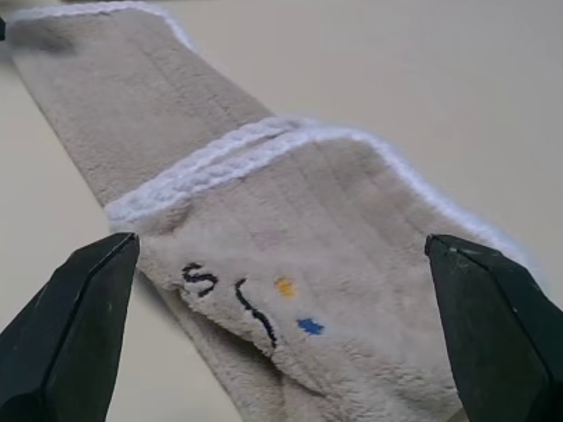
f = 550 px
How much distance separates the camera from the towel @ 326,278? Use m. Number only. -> 0.194
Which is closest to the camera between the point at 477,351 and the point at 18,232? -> point at 477,351
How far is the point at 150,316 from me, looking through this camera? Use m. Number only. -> 0.198
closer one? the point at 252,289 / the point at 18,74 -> point at 252,289
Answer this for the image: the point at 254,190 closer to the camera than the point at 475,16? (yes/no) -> Yes.
